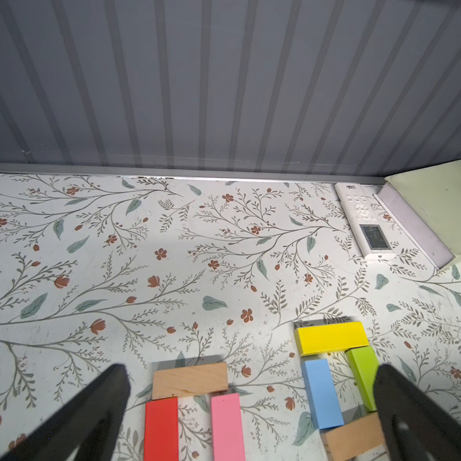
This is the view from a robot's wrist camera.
Question: When the pink block located at (x=228, y=442) and the yellow block located at (x=338, y=337) are slid together sideways, which edge of the pink block located at (x=228, y=442) makes contact, right or left?
Answer: right

Question: Is the list [the remote, the plain tan block located at (x=187, y=381)] already sorted by image x from largest to smallest, with x growing rightward?
Answer: yes

Question: To crop this photo so the yellow block located at (x=338, y=337) is cut out but the pink block located at (x=228, y=442) stays in, which side should be trimmed: left or right?
Answer: right

Question: If a robot cleared objects in order of distance from the camera, farthest first, would the remote be cleared before the plain tan block located at (x=187, y=381)?
Answer: yes

Question: Making a two-panel strip of the remote and the plain tan block located at (x=187, y=381) arranged as they are in the photo, which panel goes on the left, the plain tan block located at (x=187, y=381) or the remote?
Answer: the plain tan block

Question: Which of the pink block located at (x=228, y=442) or the remote sits with a smaller gap to the image's upper border?
Answer: the remote

